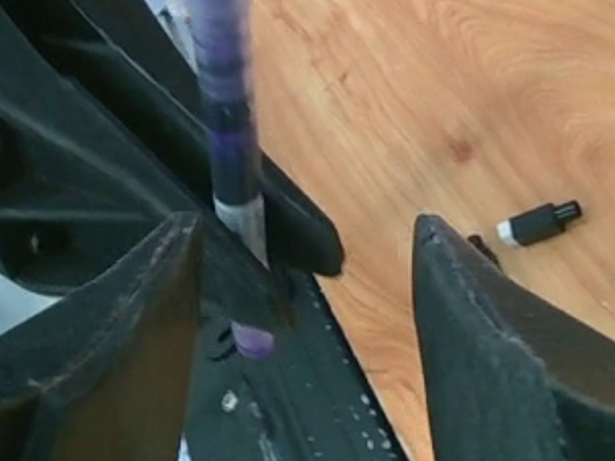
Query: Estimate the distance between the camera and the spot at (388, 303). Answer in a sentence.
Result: The spot at (388, 303) appears at a camera distance of 43.7 centimetres.
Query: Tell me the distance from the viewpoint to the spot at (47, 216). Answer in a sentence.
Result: The distance between the lens and the spot at (47, 216) is 17.9 centimetres.
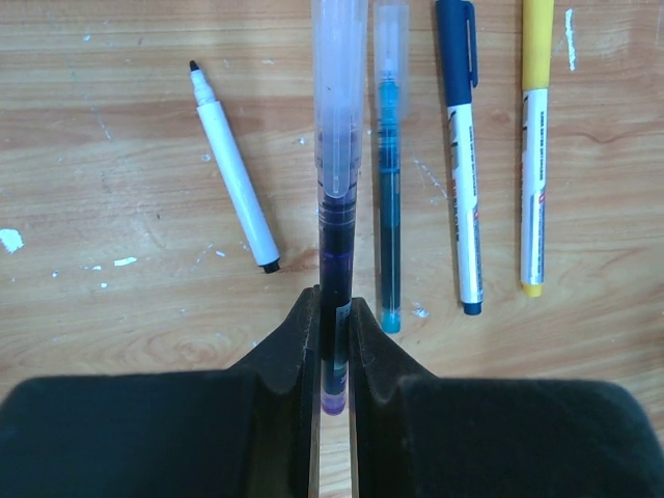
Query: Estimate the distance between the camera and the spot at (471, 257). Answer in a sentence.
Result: The spot at (471, 257) appears at a camera distance of 19.1 centimetres.
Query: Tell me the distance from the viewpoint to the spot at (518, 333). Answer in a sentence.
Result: The distance between the lens and the spot at (518, 333) is 22.0 centimetres.
